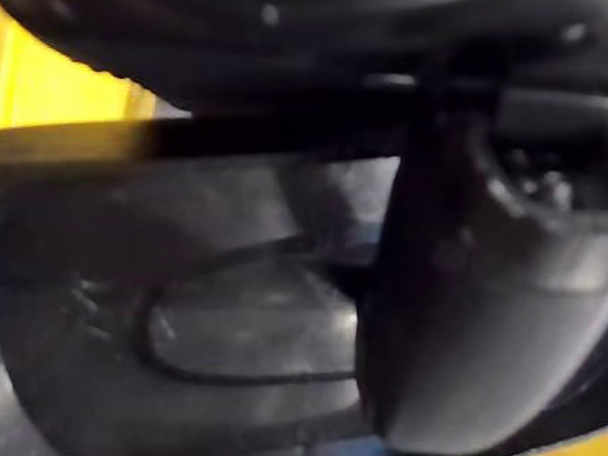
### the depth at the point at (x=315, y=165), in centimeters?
7.7 centimetres

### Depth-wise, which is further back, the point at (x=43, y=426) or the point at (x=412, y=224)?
the point at (x=43, y=426)

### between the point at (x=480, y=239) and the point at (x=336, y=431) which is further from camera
the point at (x=336, y=431)

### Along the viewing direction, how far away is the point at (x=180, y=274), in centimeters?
9.5 centimetres

